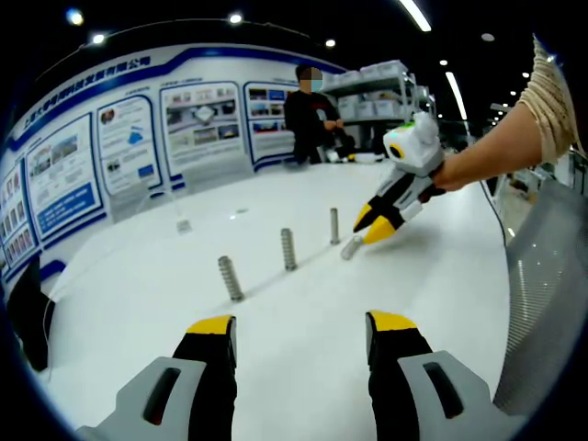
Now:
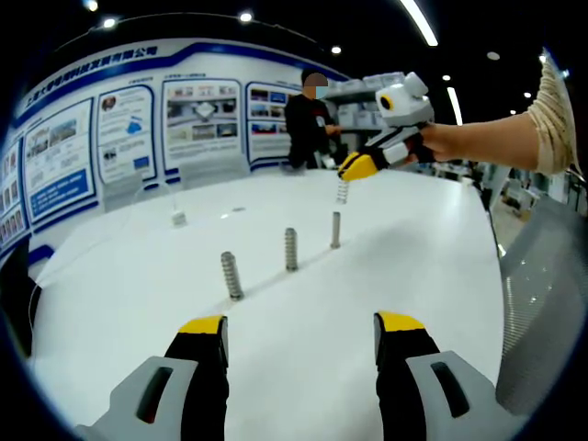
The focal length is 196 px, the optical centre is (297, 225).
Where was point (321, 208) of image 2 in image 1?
[322, 204]
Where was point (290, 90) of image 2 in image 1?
[289, 87]
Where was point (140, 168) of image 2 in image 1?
[145, 177]
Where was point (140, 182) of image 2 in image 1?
[145, 190]
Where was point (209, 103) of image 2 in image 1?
[208, 106]
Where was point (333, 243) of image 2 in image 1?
[333, 240]
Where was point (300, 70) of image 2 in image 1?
[295, 66]
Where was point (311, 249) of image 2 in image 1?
[312, 246]
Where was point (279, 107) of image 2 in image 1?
[279, 105]
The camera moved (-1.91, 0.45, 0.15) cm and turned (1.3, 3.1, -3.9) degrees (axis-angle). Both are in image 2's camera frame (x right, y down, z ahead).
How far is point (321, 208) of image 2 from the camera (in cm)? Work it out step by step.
Same point in image 1: (322, 204)
Lens distortion: small
With the camera's turn undone = (322, 204) rotated by (-1.3, -3.1, 3.9) degrees = (312, 210)
Parallax in x = 312 - 321 = -9 px, too small to triangulate
Estimated depth ≈ 50.7 cm
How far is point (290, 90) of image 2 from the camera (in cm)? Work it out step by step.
Same point in image 1: (289, 87)
Lens distortion: too large to triangulate
Estimated depth ≈ 229.0 cm
